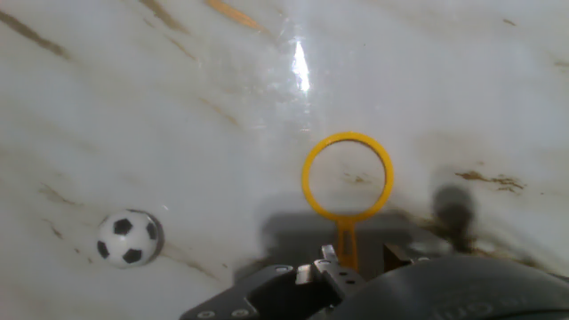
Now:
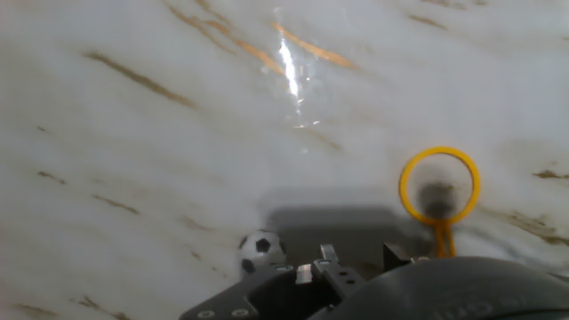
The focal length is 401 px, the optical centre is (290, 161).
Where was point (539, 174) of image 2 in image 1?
[462, 174]
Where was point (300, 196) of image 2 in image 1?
[186, 175]
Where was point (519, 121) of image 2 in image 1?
[443, 111]
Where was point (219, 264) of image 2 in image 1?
[83, 247]
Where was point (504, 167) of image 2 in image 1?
[422, 163]
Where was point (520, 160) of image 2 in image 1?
[440, 156]
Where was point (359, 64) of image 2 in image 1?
[266, 28]
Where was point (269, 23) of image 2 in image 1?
out of view
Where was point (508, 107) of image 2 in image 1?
[432, 94]
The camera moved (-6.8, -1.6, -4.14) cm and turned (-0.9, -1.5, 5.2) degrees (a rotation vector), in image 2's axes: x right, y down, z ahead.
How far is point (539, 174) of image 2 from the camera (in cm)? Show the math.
Same point in image 1: (462, 174)
Lens distortion: small
With the camera's turn undone = (462, 174) rotated by (0.9, 1.5, -5.2) degrees = (475, 152)
Parallax in x = 475 - 539 = -64 px
Pixels from centre = 475 - 290 = 185 px
Depth = (focal length * move right - pixels from centre * move ahead) / parallax = (401 * (-6.8) - 185 * (-4.14)) / (-64) = (-2726.8 - (-765.9)) / (-64) = -1960.9 / (-64) = 30.6 cm
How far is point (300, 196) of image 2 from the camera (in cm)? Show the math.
Same point in image 1: (186, 175)
Lens distortion: small
With the camera's turn undone = (186, 175) rotated by (0.9, 1.5, -5.2) degrees = (199, 177)
Parallax in x = 199 - 300 = -101 px
Pixels from centre = 199 - 290 = -91 px
Depth = (focal length * move right - pixels from centre * move ahead) / parallax = (401 * (-6.8) - (-91) * (-4.14)) / (-101) = (-2726.8 - 376.74) / (-101) = -3103.54 / (-101) = 30.7 cm
